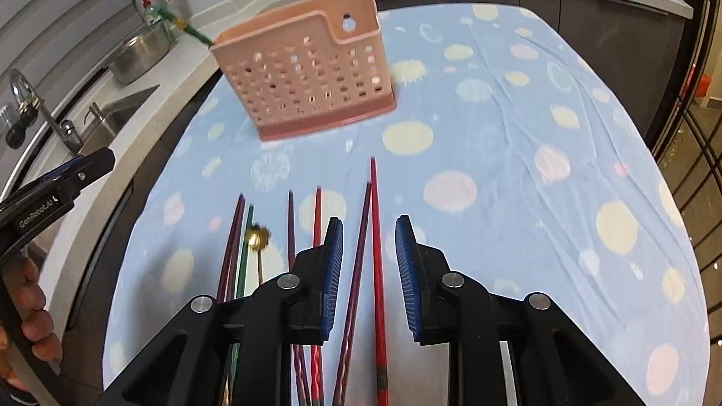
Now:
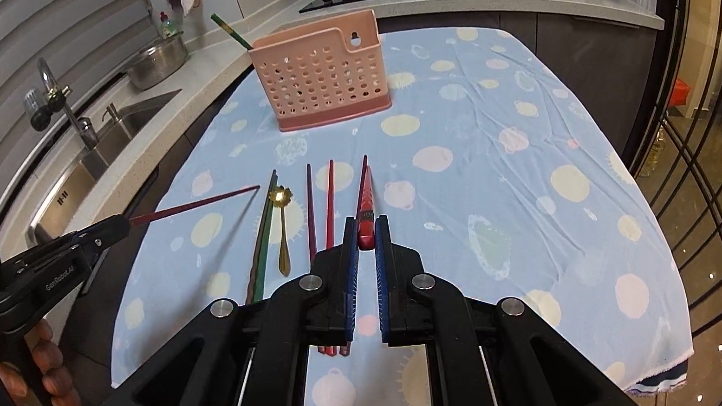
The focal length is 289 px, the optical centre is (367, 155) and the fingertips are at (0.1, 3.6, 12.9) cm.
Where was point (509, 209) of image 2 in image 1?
[545, 271]
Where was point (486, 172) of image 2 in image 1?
[519, 215]
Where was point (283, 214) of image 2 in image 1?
[260, 261]
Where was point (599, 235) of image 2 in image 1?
[643, 298]
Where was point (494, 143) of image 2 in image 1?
[529, 169]
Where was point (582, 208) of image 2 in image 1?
[628, 262]
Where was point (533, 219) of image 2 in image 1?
[573, 282]
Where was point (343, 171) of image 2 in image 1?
[333, 205]
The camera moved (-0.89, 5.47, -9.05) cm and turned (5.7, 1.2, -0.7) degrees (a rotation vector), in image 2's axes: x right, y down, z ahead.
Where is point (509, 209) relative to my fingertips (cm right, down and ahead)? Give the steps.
Match in image 1: (545, 271)
Lens distortion: too large to triangulate
Depth by eye ≈ 26.6 cm
Right of the camera ≈ 14.5 cm
Down from the camera ≈ 5.6 cm
Offset = (right, down, depth) − fingertips = (14.5, 5.6, 26.6) − (0.1, 3.6, 12.9) = (14.4, 2.0, 13.7) cm
Would the fingertips close on that exact spot? no
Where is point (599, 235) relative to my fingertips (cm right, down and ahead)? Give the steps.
Match in image 1: (643, 298)
Lens distortion: too large to triangulate
Depth by eye ≈ 21.3 cm
Right of the camera ≈ 23.5 cm
Down from the camera ≈ 8.1 cm
Offset = (right, down, depth) − fingertips = (23.5, 8.1, 21.3) − (0.1, 3.6, 12.9) = (23.4, 4.5, 8.4) cm
Would the fingertips close on that exact spot? no
